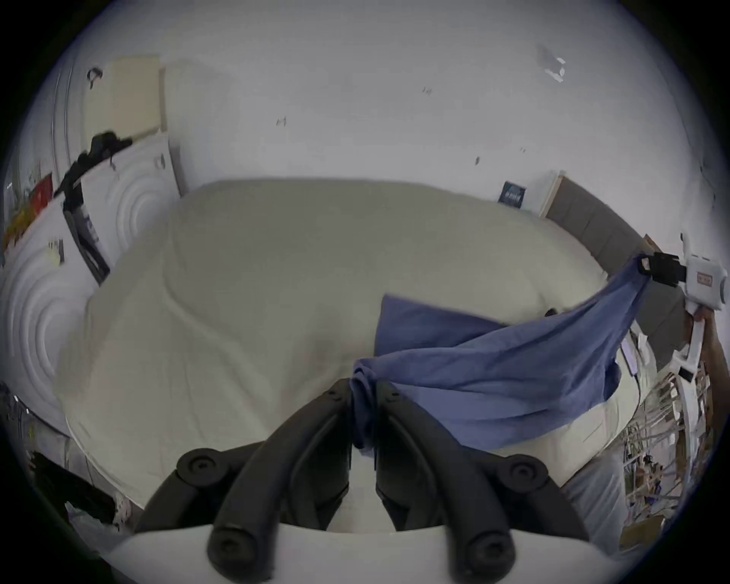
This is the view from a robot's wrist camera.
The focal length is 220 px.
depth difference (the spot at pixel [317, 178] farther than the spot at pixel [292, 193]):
15cm
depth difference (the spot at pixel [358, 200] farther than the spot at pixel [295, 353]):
41cm
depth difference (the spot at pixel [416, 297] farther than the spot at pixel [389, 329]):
6cm
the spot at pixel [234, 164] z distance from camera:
85cm
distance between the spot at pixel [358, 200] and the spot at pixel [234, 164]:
75cm
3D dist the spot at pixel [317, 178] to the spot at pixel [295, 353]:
85cm
